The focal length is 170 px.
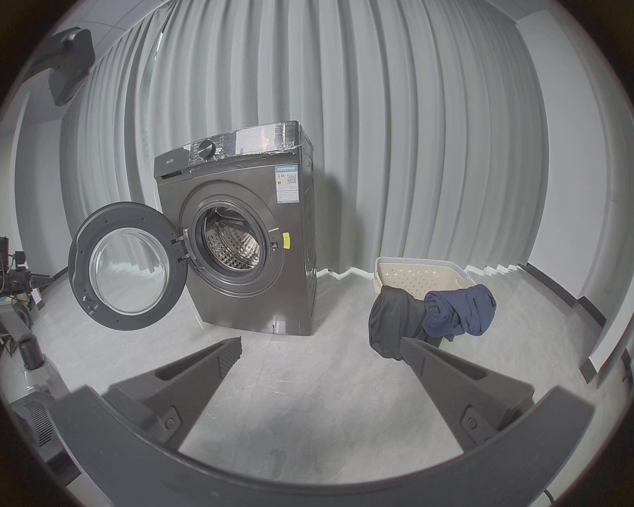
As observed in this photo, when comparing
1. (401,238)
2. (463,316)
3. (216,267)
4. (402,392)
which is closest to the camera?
(463,316)

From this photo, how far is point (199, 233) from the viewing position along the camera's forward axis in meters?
0.62

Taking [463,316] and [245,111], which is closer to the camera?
[463,316]

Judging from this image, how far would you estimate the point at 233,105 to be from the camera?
0.81 m

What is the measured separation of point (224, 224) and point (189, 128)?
2.573 feet

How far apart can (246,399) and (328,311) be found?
23.09 inches

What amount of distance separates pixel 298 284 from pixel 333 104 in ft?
3.33

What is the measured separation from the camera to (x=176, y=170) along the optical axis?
46.4 cm

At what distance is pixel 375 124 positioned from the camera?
83.6 centimetres

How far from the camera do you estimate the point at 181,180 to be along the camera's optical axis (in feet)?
1.60

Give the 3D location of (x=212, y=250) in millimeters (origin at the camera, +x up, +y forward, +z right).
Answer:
(15, 696, -466)

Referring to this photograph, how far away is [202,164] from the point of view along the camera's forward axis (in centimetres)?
46.0

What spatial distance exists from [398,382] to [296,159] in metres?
0.85

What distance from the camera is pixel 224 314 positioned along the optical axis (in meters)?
0.74

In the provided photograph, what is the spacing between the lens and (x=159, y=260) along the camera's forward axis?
0.50 m

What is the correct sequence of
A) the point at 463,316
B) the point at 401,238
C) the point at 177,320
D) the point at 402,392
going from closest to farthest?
1. the point at 463,316
2. the point at 402,392
3. the point at 177,320
4. the point at 401,238

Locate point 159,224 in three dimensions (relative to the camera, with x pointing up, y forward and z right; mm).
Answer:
(104, 476, -566)

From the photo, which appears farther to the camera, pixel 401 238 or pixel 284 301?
pixel 401 238

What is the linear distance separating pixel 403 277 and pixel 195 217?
2.928 ft

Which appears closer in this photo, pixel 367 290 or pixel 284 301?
pixel 284 301

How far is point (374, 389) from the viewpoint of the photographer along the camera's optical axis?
509mm

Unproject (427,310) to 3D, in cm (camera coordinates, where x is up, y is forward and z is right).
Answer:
(-17.9, 47.0, 34.8)

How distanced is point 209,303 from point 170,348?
33.8 centimetres
